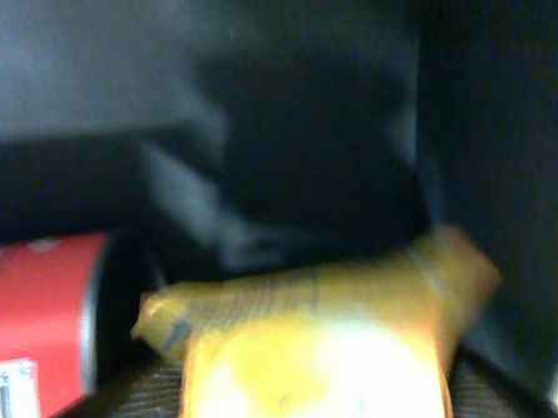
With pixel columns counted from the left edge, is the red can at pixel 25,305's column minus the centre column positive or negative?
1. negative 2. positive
1.
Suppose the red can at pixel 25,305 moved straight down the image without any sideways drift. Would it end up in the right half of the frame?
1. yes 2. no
2.
